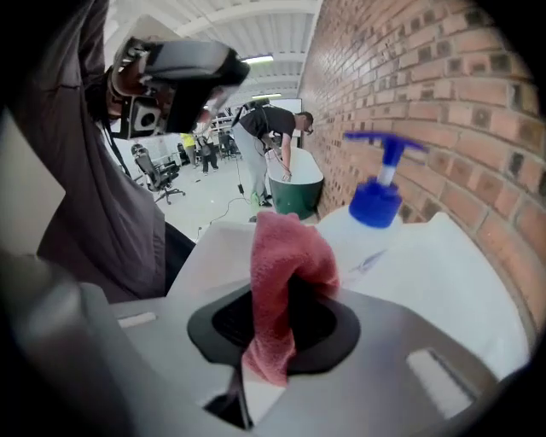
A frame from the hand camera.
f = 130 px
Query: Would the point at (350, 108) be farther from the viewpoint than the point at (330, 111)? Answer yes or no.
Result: No.
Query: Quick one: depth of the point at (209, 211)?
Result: About 1.765 metres.
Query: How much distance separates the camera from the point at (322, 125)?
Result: About 1.170 metres.
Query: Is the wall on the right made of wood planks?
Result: No, the wall on the right is brick.
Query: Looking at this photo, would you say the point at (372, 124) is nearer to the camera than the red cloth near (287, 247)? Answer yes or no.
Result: No.
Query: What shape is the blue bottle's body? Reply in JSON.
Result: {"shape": "cylindrical"}
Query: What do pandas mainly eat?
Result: Pandas mainly eat bamboo.
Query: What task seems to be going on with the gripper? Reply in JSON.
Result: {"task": "handling a cloth, possibly to wipe a surface"}
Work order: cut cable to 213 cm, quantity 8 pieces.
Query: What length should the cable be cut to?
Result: The cable should be cut to 213 cm.
